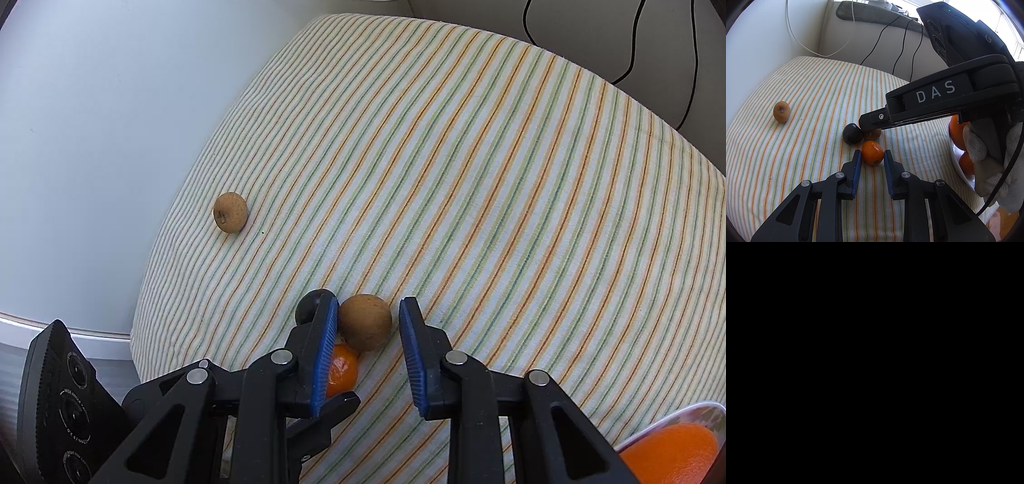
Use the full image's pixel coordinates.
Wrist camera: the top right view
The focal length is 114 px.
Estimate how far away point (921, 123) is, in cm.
19.5
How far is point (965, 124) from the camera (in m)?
0.123
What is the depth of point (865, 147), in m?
0.117
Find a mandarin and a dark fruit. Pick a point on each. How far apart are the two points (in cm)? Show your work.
Mandarin: pixel (872, 155), depth ≈ 11.1 cm
Dark fruit: pixel (852, 133), depth ≈ 12.2 cm
Difference across the image ≈ 3.0 cm
Depth difference = 12.2 - 11.1 = 1.1 cm
Straight-line distance = √(difference across the image² + depth difference²) = √(3.0² + 1.1²) = 3.2 cm
